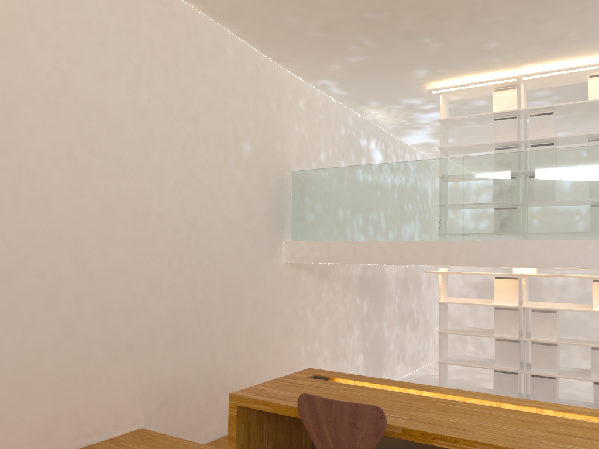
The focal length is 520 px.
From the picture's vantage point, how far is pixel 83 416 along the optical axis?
339 cm

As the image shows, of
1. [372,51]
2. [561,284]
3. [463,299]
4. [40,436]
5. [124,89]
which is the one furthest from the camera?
[561,284]

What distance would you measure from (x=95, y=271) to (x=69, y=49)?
4.77ft

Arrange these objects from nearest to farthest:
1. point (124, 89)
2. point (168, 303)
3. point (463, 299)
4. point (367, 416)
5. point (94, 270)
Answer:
point (367, 416), point (94, 270), point (124, 89), point (168, 303), point (463, 299)

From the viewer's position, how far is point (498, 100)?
5696 mm

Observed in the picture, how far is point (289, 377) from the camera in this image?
112 inches

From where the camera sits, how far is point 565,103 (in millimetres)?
5232

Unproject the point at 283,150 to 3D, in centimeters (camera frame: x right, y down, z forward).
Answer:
(-16, -79, 552)

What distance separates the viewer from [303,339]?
580cm

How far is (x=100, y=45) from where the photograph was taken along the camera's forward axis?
3.55m

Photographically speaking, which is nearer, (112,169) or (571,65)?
(112,169)

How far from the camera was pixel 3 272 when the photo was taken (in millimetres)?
2963

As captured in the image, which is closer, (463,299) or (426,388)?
(426,388)

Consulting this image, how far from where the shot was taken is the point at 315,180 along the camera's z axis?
17.9ft

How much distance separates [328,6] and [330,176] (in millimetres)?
1687

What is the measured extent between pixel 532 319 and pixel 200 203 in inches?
141

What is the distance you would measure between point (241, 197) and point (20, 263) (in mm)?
2178

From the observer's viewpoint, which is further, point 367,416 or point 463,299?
point 463,299

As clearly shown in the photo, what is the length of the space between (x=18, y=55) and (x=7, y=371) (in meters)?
1.84

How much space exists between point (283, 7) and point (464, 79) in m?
2.40

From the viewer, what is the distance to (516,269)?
5.44 m

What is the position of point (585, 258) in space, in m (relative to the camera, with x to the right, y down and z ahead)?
(2.22, 0.27, 4.03)

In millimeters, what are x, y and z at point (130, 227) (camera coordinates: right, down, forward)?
(-1222, 19, 3744)
